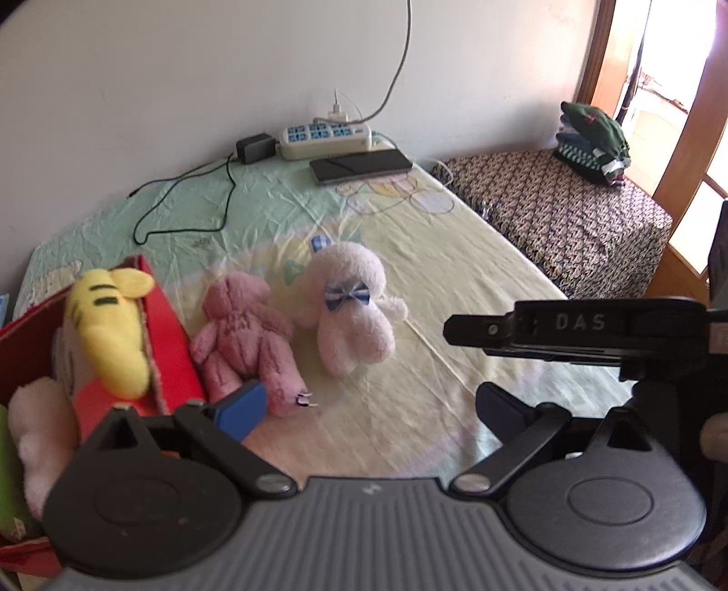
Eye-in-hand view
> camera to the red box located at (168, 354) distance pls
Roughly 20.0 centimeters from the viewpoint.
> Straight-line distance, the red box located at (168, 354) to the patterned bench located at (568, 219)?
I'd say 83.3 centimeters.
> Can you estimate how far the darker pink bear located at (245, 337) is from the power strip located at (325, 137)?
About 43.1 centimeters, straight-line.
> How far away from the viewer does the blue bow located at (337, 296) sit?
30.1 centimeters.
